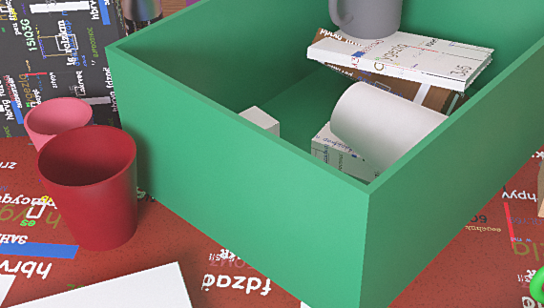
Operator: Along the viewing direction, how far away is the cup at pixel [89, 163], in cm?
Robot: Close to 68.1 centimeters.
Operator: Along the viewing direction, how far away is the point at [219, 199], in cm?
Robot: Close to 62.3 centimeters.
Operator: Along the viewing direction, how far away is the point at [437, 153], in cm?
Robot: Close to 53.3 centimeters.
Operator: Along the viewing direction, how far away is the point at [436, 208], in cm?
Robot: Close to 58.9 centimeters.
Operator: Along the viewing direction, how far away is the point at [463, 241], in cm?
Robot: Close to 66.1 centimeters.
